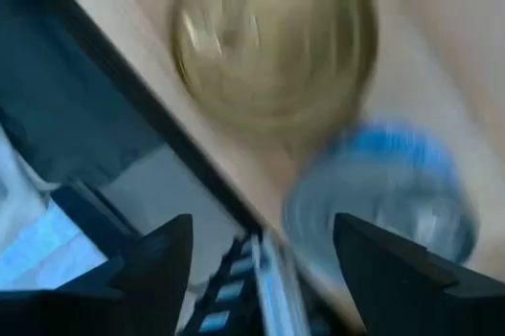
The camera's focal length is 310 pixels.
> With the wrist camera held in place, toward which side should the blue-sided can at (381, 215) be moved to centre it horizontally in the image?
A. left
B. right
A
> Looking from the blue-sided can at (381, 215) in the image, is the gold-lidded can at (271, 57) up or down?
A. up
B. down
A
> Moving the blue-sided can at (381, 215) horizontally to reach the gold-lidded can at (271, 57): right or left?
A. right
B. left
B
